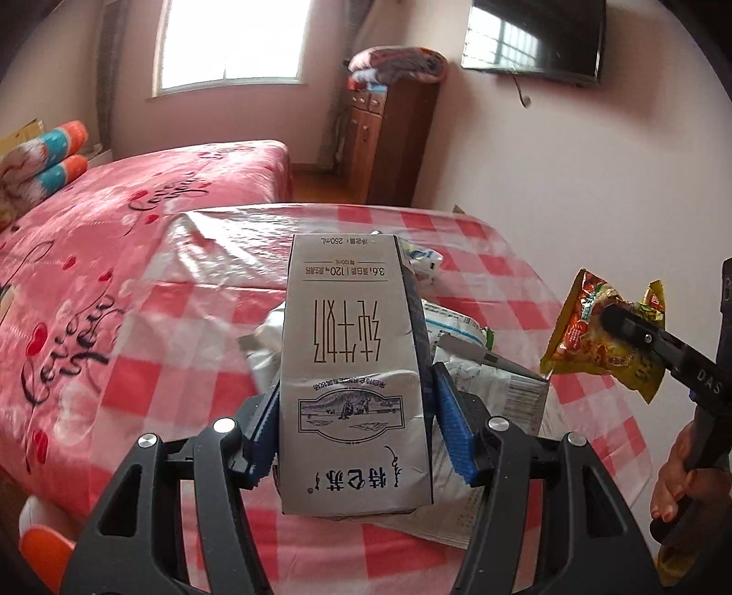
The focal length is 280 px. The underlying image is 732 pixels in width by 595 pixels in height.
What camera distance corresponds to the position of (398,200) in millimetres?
1701

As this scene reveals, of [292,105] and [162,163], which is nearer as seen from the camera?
[162,163]

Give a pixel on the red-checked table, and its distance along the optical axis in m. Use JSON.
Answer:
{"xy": [182, 367], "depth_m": 0.206}

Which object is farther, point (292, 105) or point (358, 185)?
point (292, 105)

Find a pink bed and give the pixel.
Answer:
(92, 228)

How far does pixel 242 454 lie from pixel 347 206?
45.8 centimetres

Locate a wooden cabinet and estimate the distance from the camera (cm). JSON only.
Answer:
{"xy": [388, 141], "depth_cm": 141.9}

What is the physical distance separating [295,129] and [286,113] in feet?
0.61

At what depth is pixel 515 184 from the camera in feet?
2.85

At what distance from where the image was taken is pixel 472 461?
0.07 meters

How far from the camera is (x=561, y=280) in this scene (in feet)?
2.35

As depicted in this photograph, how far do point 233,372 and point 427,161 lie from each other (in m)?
1.62

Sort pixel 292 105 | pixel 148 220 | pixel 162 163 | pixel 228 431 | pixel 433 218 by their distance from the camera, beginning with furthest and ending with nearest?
pixel 292 105 > pixel 162 163 > pixel 148 220 > pixel 433 218 > pixel 228 431

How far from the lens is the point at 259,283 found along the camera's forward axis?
0.982ft

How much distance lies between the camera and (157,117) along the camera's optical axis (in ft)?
5.40

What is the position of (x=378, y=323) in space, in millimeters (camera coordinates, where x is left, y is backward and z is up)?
(-7, -112, -10)

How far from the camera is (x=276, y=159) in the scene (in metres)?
1.11

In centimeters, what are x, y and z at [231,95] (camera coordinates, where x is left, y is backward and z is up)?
(114.1, -179.4, 178.8)

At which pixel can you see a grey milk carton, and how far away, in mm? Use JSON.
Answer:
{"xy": [352, 367], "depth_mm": 101}

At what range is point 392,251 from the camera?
13.4 cm

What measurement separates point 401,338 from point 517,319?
0.955 feet
